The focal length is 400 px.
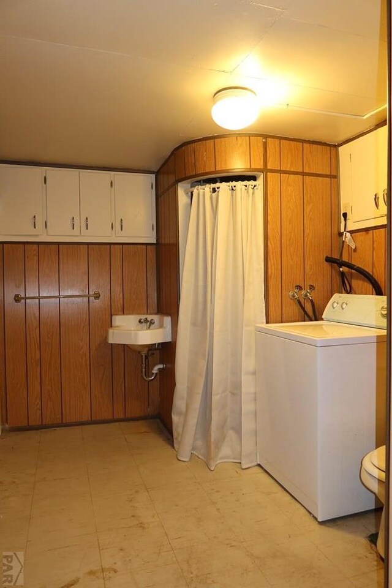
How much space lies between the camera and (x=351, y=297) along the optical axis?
8.40 feet

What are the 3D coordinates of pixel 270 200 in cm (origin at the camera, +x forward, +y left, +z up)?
(264, -50, 62)

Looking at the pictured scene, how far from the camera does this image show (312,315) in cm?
280

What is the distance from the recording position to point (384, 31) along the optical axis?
1606 mm

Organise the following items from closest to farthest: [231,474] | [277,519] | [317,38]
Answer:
[317,38]
[277,519]
[231,474]

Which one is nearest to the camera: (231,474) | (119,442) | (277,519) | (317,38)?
(317,38)

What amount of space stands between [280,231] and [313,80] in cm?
93

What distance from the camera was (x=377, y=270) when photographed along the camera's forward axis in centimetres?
256

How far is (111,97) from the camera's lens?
7.02ft

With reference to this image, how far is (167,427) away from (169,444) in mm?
297

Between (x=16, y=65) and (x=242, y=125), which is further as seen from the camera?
(x=242, y=125)

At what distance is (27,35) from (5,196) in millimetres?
1801

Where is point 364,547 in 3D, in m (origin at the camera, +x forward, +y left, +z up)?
(1.80, -0.77, -1.15)

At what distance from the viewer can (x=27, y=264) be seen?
328 centimetres

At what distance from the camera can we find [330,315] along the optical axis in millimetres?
2678

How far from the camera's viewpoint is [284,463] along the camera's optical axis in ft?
7.47

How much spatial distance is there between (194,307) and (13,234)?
1.62 metres

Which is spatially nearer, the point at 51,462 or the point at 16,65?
the point at 16,65

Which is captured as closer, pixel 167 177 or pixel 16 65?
pixel 16 65

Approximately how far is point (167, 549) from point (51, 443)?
1.60 meters

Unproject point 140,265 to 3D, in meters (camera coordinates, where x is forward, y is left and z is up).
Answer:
(3.58, 0.50, 0.26)

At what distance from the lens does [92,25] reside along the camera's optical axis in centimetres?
155

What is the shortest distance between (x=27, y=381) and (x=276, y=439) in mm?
2096
